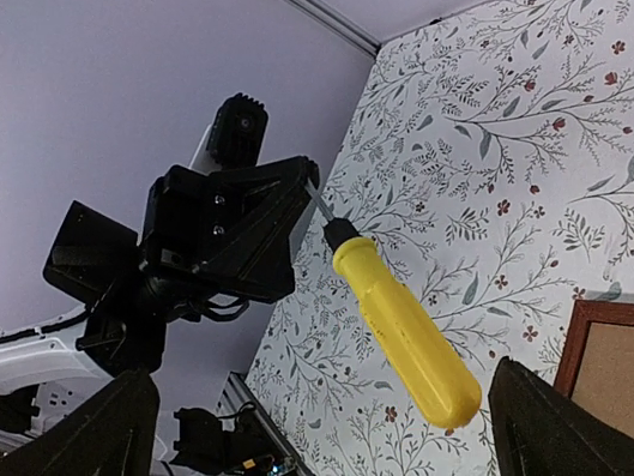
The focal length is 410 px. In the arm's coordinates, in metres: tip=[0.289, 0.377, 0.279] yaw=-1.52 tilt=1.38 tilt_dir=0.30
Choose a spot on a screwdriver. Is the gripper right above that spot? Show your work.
Screwdriver: pixel (446, 391)
Where the gripper would land: (620, 416)
Gap right in the image ~ 0.014 m (measured in the arm's xy plane; from this camera angle, the point appears left of the landing spot)
Gap up in the image ~ 0.001 m
Image right, in the arm's axes = (cos(yaw), sin(yaw)) = (cos(-1.52), sin(-1.52)) = (0.051, -0.999)
Image up, in the arm's axes = (-sin(yaw), cos(yaw)) = (0.999, 0.051)
Move = gap right * image right + gap up * image up = 0.014 * (0.051, -0.999) + 0.001 * (0.999, 0.051) = (0.002, -0.014) m
Goal = tip + move = (0.289, 0.377) + (0.002, -0.014) = (0.291, 0.363) m
Distance to move = sqrt(0.002**2 + (-0.014)**2) = 0.014 m
Lined up (within 0.02 m)? 0.014 < 0.02, so yes
